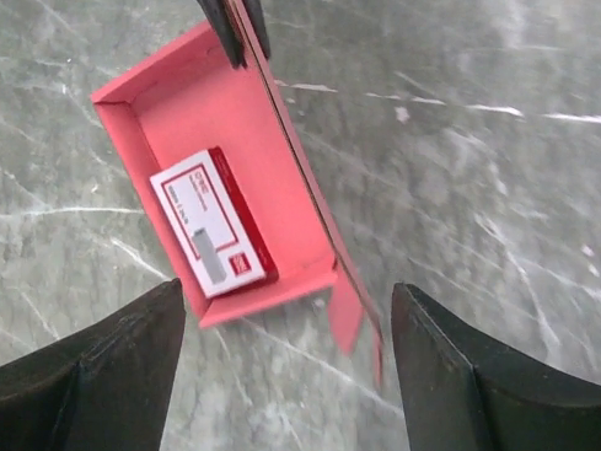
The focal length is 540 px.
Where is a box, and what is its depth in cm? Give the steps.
Location: (196, 187)
Edges: (183, 160), (241, 287)
Span in the image = √((241 - 183)² + (287 - 160)²) = 140 px
Real span ≈ 6.9 cm
Distance = focal length × real span / span in the image = 540 × 6.9 / 140 = 26.6 cm
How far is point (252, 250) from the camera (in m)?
0.26
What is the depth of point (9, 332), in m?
0.30
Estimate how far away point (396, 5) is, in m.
0.29
